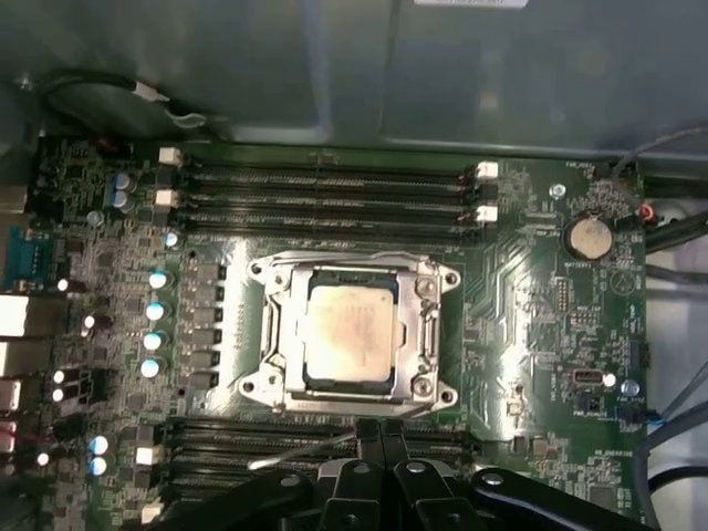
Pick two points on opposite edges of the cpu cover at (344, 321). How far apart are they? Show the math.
Actual size ≈ 7.6 cm
Opposite edges: (342, 415), (346, 253)
Apparent size = √((346 - 342)² + (415 - 253)²) = 162 px
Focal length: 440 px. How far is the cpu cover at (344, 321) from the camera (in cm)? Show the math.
Distance = focal length · actual size / apparent size = 440 · 7.6 / 162 = 20.6 cm
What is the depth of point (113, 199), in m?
0.207
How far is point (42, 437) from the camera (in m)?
0.200
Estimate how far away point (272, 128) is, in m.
0.212
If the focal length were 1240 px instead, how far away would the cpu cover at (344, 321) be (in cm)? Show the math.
Distance = focal length · actual size / apparent size = 1240 · 7.6 / 162 = 58.2 cm
